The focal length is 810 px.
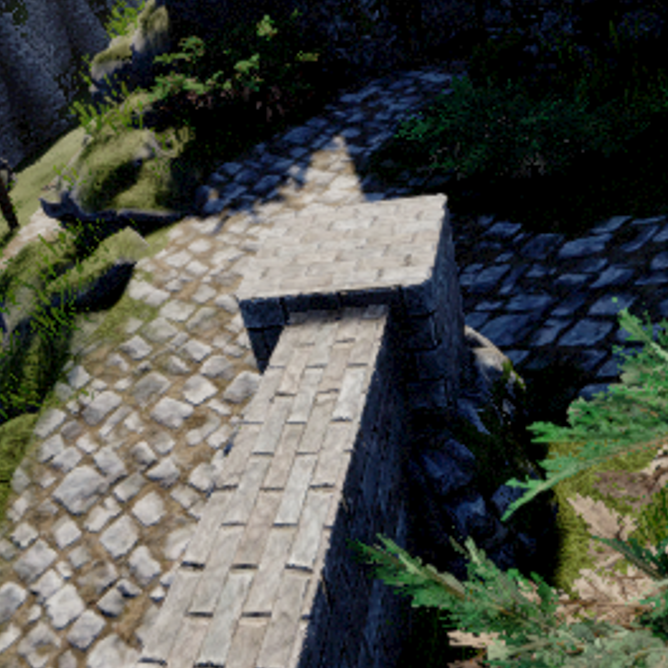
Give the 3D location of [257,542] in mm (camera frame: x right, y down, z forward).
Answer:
(-262, 708, 2735)

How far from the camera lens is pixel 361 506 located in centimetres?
312

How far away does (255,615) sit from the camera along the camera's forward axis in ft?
8.11

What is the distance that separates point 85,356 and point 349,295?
5.53 meters

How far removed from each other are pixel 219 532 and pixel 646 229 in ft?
16.0

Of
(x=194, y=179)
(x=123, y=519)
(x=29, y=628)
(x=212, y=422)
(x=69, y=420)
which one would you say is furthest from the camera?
(x=194, y=179)

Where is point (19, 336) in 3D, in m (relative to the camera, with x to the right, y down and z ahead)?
(-3.84, 0.04, 9.77)

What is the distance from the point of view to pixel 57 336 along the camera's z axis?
9.23 metres

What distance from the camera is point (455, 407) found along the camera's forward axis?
4.34 metres

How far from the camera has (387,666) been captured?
3337mm

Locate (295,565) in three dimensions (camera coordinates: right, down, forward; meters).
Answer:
(-0.13, 0.75, 2.61)

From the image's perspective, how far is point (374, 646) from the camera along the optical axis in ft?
10.4

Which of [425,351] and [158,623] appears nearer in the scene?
[158,623]

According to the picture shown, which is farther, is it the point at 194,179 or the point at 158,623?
the point at 194,179

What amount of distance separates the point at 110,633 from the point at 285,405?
3810 mm

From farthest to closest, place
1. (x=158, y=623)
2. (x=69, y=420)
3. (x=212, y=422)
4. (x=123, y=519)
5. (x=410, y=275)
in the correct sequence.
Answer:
(x=69, y=420) → (x=212, y=422) → (x=123, y=519) → (x=410, y=275) → (x=158, y=623)

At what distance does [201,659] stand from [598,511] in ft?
5.35

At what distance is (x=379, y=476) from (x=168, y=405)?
480 cm

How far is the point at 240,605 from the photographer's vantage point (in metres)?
2.52

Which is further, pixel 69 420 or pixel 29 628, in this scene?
pixel 69 420

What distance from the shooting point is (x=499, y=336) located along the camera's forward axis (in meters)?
6.32

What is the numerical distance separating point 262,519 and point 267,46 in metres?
10.8

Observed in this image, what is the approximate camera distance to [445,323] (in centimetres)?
418
